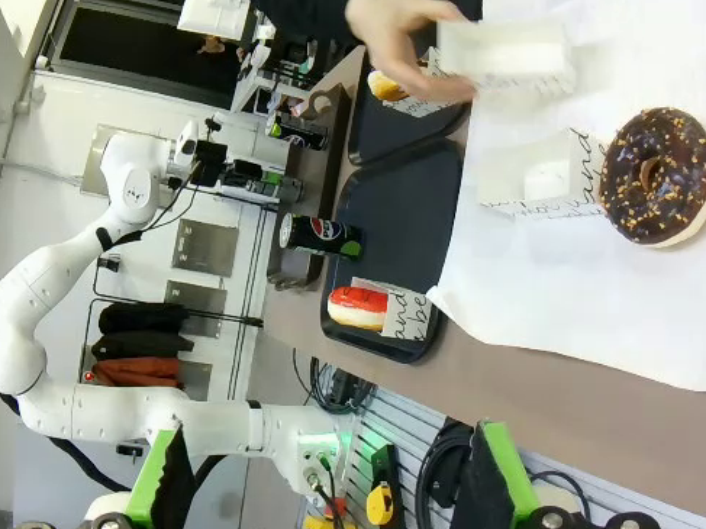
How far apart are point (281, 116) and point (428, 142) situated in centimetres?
42.6

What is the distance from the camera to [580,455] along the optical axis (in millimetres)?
350

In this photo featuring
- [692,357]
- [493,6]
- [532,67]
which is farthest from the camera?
[493,6]

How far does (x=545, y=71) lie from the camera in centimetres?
38.2

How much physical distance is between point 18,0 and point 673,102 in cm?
445.2

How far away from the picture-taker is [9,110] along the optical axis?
3.416 m

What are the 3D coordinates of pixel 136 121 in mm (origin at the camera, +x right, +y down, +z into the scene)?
(-1818, -1241, 4099)

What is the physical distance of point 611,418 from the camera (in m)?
0.335

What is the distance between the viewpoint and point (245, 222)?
172.66 inches

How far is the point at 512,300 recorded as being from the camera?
423mm

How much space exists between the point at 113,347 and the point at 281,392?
1.349 m

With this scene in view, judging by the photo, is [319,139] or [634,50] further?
[319,139]

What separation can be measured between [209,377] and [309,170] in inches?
133.84

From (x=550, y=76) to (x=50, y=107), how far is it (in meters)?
4.504

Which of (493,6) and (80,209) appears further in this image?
(80,209)

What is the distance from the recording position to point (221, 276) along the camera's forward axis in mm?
4285

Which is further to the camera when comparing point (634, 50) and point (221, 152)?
point (221, 152)

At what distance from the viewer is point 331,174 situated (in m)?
0.920

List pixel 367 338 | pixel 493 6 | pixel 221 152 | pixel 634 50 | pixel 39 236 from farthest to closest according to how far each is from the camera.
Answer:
pixel 39 236
pixel 221 152
pixel 367 338
pixel 493 6
pixel 634 50

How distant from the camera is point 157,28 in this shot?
13.854ft

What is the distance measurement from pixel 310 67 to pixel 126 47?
6.924 feet

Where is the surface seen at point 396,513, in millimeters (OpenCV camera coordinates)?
(75, 404, 787)

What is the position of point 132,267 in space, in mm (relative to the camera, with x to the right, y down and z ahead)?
(-1795, 12, 4031)
